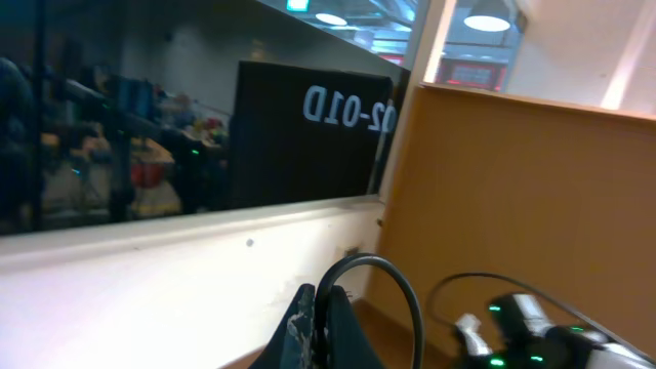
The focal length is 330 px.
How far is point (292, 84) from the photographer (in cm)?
74.7

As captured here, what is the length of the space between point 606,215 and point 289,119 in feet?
2.530

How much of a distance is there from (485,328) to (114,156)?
3.335 ft

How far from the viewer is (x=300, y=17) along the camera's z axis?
0.731 m

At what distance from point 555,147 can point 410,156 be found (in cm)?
39.9

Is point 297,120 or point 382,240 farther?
point 382,240

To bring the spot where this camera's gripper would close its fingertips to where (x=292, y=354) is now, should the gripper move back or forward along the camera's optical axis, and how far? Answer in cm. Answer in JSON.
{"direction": "back", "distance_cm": 3.6}

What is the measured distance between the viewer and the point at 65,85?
46.1 cm

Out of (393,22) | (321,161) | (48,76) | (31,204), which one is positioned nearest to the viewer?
(48,76)

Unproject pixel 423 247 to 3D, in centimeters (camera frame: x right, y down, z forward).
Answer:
(30.7, 20.1, 107.4)

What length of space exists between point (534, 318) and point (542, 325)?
1.4 cm

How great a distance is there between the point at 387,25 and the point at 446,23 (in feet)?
0.642

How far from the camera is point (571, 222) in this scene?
31.94 inches

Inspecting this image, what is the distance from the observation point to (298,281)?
919 millimetres

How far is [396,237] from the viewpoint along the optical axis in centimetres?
114.0

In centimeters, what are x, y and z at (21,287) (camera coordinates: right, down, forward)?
(-42.3, 14.1, 45.4)

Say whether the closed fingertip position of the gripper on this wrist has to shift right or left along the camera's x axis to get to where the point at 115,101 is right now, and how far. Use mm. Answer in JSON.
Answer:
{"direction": "left", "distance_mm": 330}

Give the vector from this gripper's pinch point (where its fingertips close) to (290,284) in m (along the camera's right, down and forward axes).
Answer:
(-0.102, 0.233, 0.801)

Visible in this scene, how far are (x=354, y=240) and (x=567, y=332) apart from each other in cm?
66.7

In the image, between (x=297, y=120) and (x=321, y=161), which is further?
(x=321, y=161)

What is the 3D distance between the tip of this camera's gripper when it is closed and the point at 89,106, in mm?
550

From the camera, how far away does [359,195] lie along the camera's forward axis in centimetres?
110.3

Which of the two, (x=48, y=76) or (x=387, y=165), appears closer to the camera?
(x=48, y=76)

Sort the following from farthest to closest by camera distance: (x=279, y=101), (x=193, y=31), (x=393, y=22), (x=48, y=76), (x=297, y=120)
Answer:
1. (x=393, y=22)
2. (x=297, y=120)
3. (x=279, y=101)
4. (x=193, y=31)
5. (x=48, y=76)

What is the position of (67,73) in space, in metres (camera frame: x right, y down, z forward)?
(-0.364, -0.156, 0.458)

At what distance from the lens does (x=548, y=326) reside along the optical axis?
492 millimetres

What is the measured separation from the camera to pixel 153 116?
558 mm
